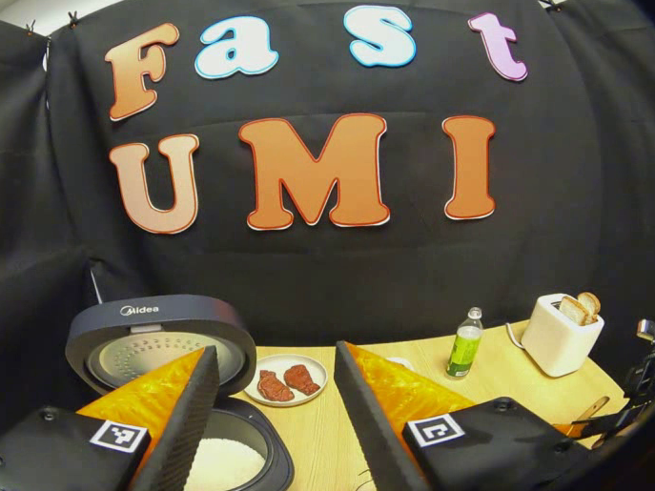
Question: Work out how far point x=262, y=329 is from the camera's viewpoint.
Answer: 35.0 in

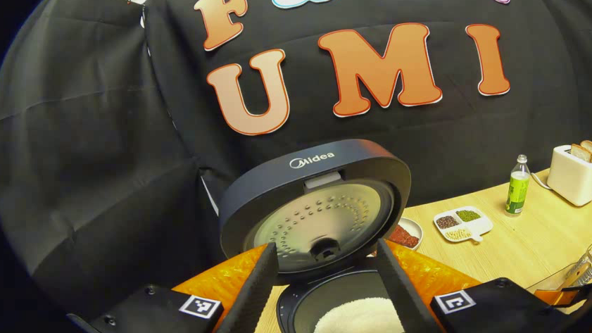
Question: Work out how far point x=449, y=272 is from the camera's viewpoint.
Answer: 3.4 in

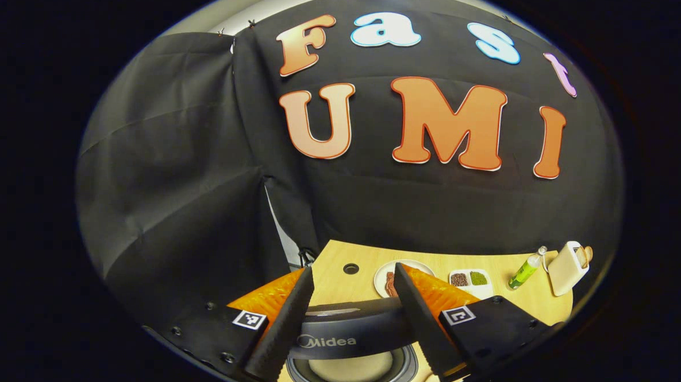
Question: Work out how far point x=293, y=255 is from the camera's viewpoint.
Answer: 49.9 in

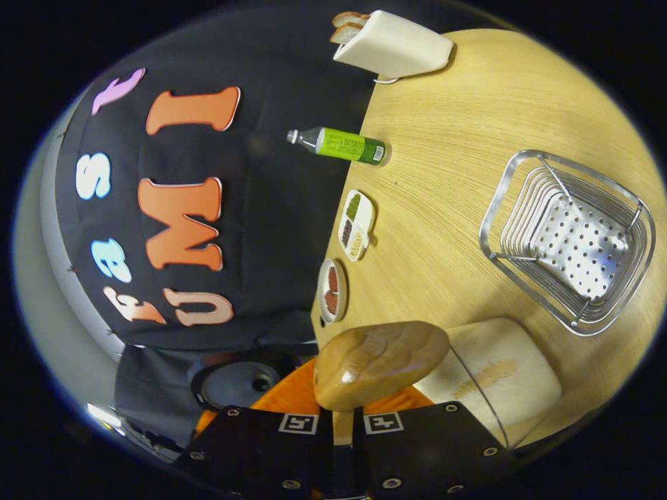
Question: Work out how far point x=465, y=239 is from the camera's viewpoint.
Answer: 9.4 in

